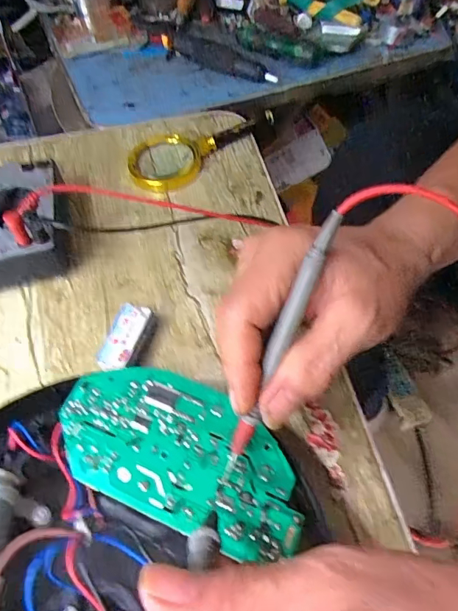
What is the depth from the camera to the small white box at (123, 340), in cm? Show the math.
Edge pixels: (142, 306), (113, 370)
Actual size across the view ~ 4.9 cm
Size in the image = sqrt((142 - 113)**2 + (370 - 306)**2) = 70 px
Focal length ~ 460 px
Distance = focal length * actual size / size in the image = 460 * 4.9 / 70 = 32.2 cm
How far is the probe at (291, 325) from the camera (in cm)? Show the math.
Edge pixels: (337, 209), (225, 469)
Actual size across the view ~ 14.0 cm
Size in the image = sqrt((337 - 225)**2 + (469 - 209)**2) = 283 px
Distance = focal length * actual size / size in the image = 460 * 14.0 / 283 = 22.8 cm
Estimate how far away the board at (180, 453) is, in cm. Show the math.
Edge pixels: (64, 401), (303, 521)
Actual size across the view ~ 14.7 cm
Size in the image = sqrt((303 - 64)**2 + (521 - 401)**2) = 267 px
Distance = focal length * actual size / size in the image = 460 * 14.7 / 267 = 25.3 cm
